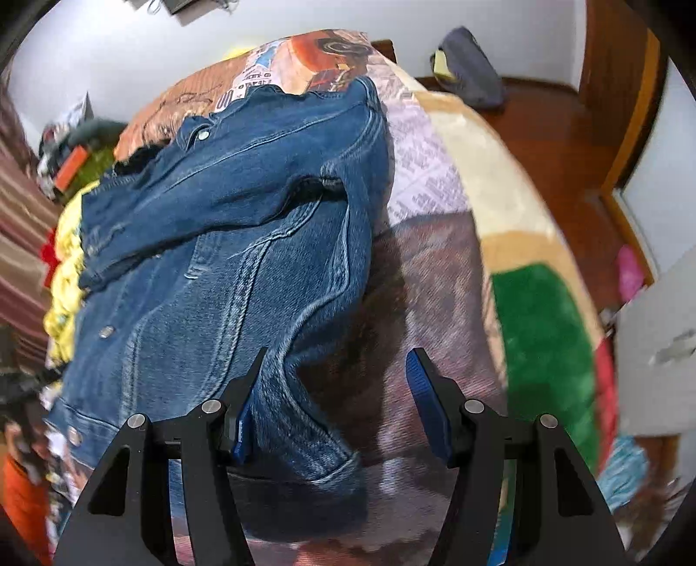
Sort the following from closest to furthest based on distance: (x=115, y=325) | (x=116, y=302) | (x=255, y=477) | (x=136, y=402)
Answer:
(x=255, y=477) < (x=136, y=402) < (x=115, y=325) < (x=116, y=302)

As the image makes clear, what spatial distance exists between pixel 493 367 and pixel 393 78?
473 millimetres

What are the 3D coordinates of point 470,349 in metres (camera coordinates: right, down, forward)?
(0.074, 0.034, 0.136)

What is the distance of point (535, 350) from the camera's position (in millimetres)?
128

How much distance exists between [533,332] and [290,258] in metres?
0.161

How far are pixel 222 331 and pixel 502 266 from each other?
181 mm

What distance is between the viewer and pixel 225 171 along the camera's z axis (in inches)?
9.52

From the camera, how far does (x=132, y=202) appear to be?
29.9cm

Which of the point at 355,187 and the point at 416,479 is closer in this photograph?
the point at 416,479

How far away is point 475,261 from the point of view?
0.515 feet

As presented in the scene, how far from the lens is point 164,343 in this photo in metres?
0.145

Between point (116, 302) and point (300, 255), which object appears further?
point (116, 302)

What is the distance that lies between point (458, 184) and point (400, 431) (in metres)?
0.179

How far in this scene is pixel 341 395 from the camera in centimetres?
13.2

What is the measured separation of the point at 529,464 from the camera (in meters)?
0.051

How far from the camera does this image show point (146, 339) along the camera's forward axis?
144mm

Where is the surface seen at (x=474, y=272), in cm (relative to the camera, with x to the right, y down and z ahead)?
(8.5, -1.0, 15.4)
